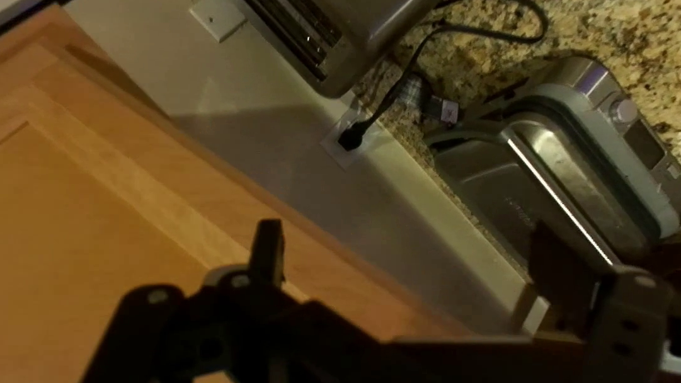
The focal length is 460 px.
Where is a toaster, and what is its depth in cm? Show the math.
Pixel: (554, 159)
Edge pixels: (501, 91), (630, 262)
Span in pixels = √((630 - 501)² + (262 - 91)²) = 214 px
True span ≈ 30.2 cm
Depth = focal length · true span / span in pixels = 460 · 30.2 / 214 = 64.9 cm
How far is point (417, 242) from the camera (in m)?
0.845
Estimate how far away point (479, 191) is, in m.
0.731
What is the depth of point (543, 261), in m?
0.153
